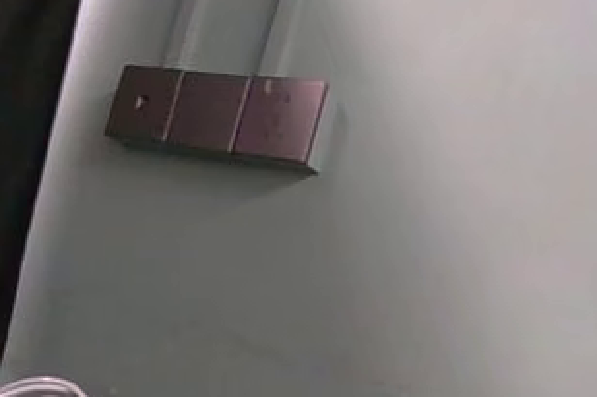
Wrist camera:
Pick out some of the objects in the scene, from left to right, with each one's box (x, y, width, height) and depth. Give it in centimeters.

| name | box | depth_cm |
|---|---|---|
| dark brown rectangular block | [105, 66, 77, 79] | 85.4 |
| dark brown rectangular block | [167, 72, 83, 83] | 81.7 |
| dark brown rectangular block | [235, 77, 93, 90] | 77.7 |

